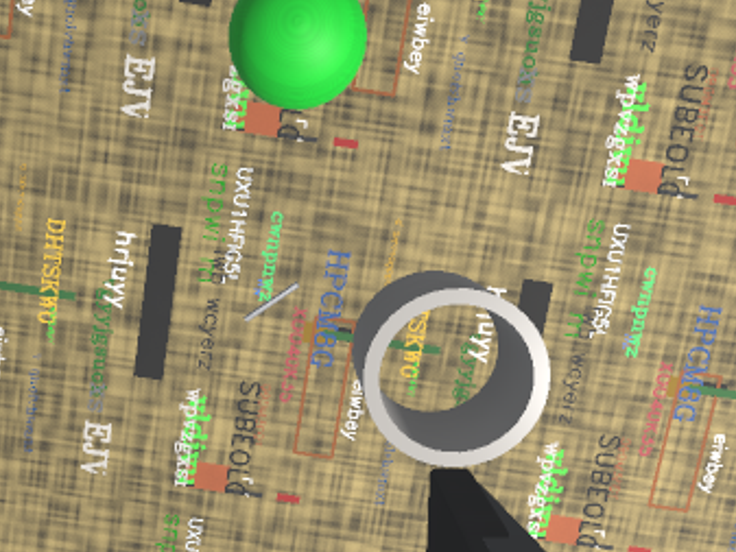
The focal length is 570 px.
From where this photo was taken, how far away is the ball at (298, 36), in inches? around 9.2 inches
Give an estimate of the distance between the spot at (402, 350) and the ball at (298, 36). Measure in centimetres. around 18.5 centimetres
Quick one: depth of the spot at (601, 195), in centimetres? around 33.8 centimetres
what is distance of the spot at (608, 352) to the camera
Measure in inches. around 14.0 inches
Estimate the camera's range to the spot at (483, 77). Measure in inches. around 12.4 inches
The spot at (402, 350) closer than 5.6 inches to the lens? no
